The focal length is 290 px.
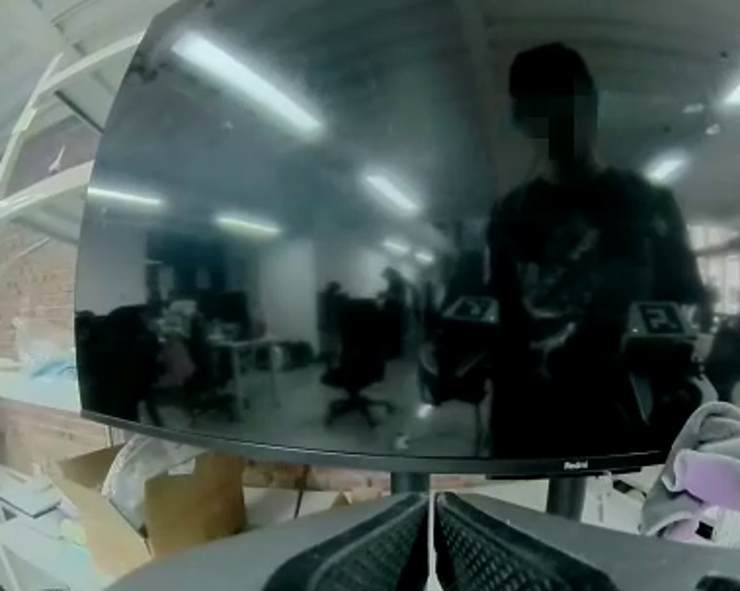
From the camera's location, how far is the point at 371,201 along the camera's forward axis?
10.33 inches

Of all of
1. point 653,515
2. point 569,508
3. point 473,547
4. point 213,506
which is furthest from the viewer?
point 213,506

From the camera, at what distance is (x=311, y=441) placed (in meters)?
0.252

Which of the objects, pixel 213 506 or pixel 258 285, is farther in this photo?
pixel 213 506

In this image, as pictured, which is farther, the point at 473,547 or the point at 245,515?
the point at 245,515

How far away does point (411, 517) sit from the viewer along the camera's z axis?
81 mm

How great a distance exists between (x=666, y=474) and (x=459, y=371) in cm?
20.7

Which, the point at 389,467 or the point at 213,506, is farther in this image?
the point at 213,506

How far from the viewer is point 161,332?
0.314 meters

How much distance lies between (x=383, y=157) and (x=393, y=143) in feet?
0.052

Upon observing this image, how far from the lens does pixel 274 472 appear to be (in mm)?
1050

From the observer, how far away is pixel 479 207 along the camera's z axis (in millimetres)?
232

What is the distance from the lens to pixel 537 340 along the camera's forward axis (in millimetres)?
212

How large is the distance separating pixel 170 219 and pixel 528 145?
38.2cm

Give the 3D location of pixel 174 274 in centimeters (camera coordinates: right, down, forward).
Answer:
(-21.9, -2.9, 31.6)

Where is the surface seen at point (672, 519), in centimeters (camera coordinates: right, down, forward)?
(23.7, 17.4, 11.4)

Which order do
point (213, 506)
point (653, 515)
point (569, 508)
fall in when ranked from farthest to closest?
point (213, 506)
point (569, 508)
point (653, 515)

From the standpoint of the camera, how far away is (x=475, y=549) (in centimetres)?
6.4

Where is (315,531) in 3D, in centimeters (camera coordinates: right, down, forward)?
(-1.9, 6.6, 6.9)

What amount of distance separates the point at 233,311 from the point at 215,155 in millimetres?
181

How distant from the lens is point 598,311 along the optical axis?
201 millimetres

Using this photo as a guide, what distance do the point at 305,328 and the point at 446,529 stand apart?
0.210 meters

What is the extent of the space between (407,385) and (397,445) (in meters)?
0.055
